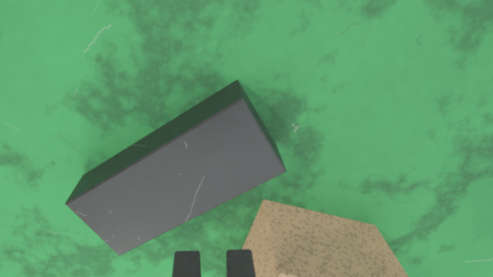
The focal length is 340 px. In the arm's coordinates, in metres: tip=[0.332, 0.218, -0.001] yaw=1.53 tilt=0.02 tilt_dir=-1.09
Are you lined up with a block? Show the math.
Block: at (178, 171)
Where the gripper would land: (212, 164)
Error right in the picture ≈ -0.017 m
Error up in the picture ≈ -0.004 m
Picture right, in the arm's axes = (cos(yaw), sin(yaw)) = (cos(1.53), sin(1.53)) = (0.041, 0.999)
Picture up, in the arm's axes = (-sin(yaw), cos(yaw)) = (-0.999, 0.041)
Move = error right * picture right + error up * picture up = -0.017 * (0.041, 0.999) + (-0.004) * (-0.999, 0.041) = (0.003, -0.017) m
Target = tip + move = (0.332, 0.218) + (0.003, -0.017) = (0.335, 0.201) m
Length of the move = sqrt(0.003^2 + (-0.017)^2) = 0.017 m
Lined up (within 0.02 m)? 0.017 < 0.02, so yes
